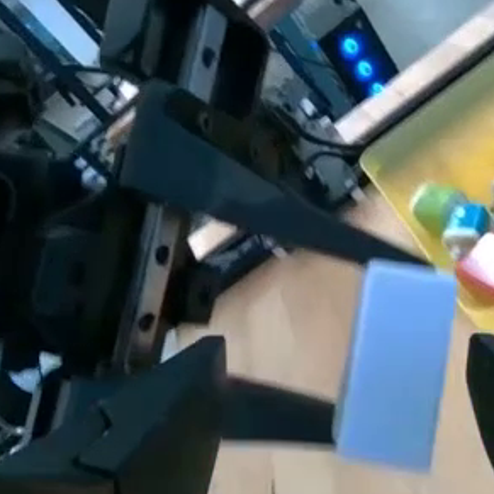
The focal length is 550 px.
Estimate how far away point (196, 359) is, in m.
0.093
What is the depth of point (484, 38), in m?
0.655
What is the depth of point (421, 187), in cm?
48.5
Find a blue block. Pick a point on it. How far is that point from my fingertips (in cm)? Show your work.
Where the fingertips would meet: at (355, 359), depth: about 10.9 cm
Blue block: at (396, 369), depth: about 9.4 cm
Forward = object depth - fingertip depth = 9.4 - 10.9 = -1.5 cm
Right of the fingertips: about 0.6 cm
Down from the fingertips: about -0.1 cm
Distance = sqrt(forward^2 + right^2 + down^2) = sqrt((-1.5)^2 + 0.6^2 + (-0.1)^2) = 1.6 cm
